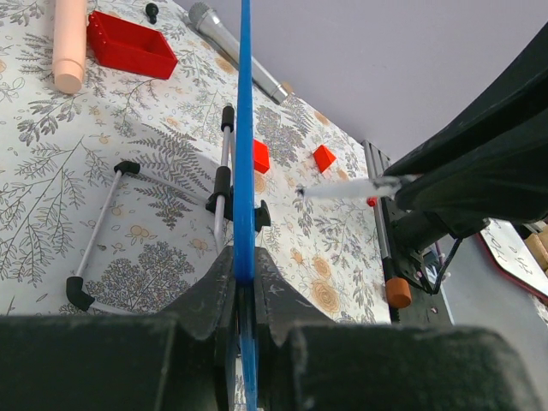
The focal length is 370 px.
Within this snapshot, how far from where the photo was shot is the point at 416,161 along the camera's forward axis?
7.85 inches

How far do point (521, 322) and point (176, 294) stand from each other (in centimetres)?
74.7

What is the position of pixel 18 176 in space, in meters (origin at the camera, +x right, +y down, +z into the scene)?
(-0.201, -0.023, 0.274)

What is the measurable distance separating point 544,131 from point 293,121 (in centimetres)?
53.8

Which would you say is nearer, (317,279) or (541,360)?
(317,279)

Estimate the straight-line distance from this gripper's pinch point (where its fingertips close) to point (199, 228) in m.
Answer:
0.223

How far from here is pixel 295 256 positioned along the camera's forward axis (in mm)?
433

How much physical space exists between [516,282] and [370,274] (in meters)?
0.566

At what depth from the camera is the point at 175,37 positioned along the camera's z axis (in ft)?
1.983

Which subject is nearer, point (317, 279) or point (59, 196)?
point (59, 196)

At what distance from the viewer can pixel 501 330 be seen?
26.22 inches

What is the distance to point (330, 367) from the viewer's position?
31 mm

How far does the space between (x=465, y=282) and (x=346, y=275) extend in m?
0.349

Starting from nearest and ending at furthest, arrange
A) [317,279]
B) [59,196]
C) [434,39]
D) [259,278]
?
[259,278], [59,196], [317,279], [434,39]

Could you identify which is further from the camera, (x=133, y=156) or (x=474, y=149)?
(x=133, y=156)

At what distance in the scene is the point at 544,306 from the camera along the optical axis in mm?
901

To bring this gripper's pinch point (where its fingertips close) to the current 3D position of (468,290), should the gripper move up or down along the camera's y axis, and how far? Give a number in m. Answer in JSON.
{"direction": "down", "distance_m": 0.134}

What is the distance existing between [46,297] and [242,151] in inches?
7.65

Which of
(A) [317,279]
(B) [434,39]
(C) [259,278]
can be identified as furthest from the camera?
(B) [434,39]

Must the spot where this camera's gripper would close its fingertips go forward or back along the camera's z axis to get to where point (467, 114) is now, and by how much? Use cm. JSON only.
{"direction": "forward", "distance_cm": 4.5}

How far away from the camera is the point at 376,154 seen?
0.852m

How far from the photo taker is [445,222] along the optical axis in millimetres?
568

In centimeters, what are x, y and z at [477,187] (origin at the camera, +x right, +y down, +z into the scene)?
(10.4, -0.9, 19.5)

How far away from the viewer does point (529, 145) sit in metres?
0.171

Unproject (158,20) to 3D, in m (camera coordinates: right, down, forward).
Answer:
(-0.194, -0.309, 0.605)

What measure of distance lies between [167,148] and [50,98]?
124mm

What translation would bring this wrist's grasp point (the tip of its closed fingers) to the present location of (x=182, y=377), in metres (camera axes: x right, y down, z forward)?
(0.001, 0.000, -0.106)
